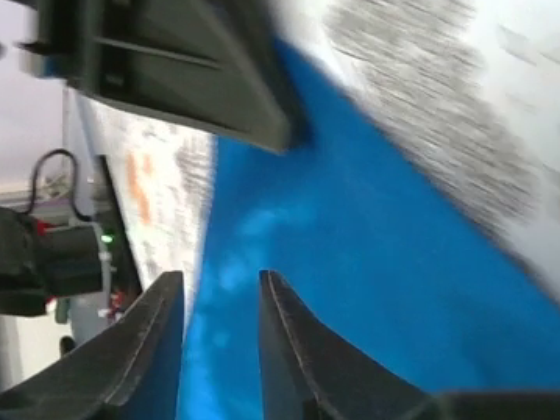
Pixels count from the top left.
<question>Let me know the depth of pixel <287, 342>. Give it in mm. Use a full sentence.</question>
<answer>The depth of pixel <287, 342> is 97 millimeters.</answer>
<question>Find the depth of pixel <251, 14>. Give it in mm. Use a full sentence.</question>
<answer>Looking through the camera, pixel <251, 14> is about 215 millimeters away.</answer>
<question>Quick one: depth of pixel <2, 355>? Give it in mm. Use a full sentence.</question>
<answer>From the look of it, pixel <2, 355> is 2348 millimeters from the camera.</answer>
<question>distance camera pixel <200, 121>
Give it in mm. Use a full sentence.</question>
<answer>Looking through the camera, pixel <200, 121> is about 219 millimeters away.</answer>
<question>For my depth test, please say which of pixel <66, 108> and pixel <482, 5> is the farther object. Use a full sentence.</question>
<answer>Out of pixel <66, 108> and pixel <482, 5>, the one further from the camera is pixel <66, 108>.</answer>
